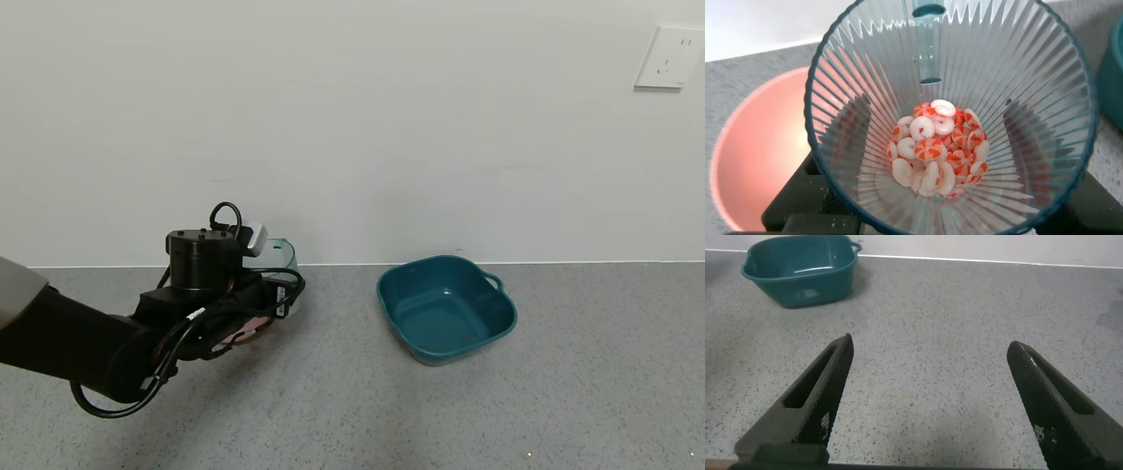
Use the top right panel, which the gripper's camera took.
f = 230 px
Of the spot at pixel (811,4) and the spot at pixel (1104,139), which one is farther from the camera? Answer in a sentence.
The farther one is the spot at pixel (811,4).
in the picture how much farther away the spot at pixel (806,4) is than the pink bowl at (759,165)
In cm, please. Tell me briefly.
Roughly 6.4 cm.
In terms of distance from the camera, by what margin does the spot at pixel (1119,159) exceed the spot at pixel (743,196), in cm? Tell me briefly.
Approximately 4.1 cm.
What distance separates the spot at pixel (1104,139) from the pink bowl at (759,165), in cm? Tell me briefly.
About 34.6 cm, straight-line.
